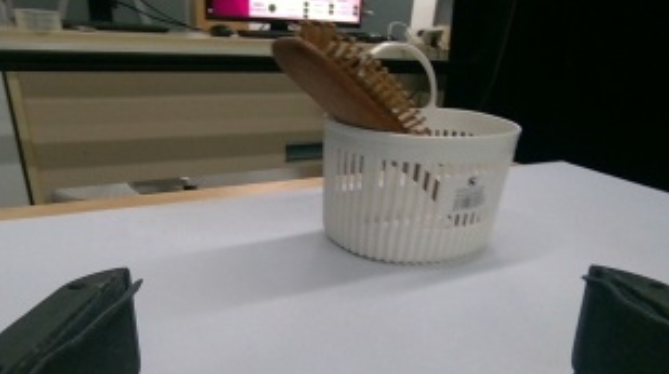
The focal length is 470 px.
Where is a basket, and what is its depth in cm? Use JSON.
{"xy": [412, 184], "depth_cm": 33.4}
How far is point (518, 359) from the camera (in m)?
0.267
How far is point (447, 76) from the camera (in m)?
1.460
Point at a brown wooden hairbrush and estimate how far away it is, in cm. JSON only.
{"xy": [332, 68], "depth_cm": 29.1}
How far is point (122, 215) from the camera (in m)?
0.431
